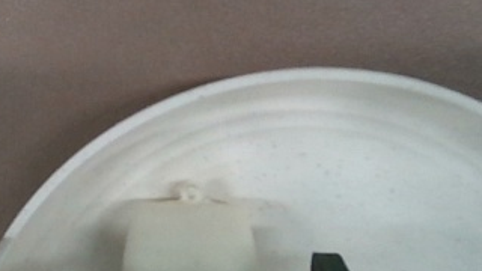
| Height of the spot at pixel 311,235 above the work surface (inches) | 0.0 |
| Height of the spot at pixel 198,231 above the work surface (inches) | 0.6 |
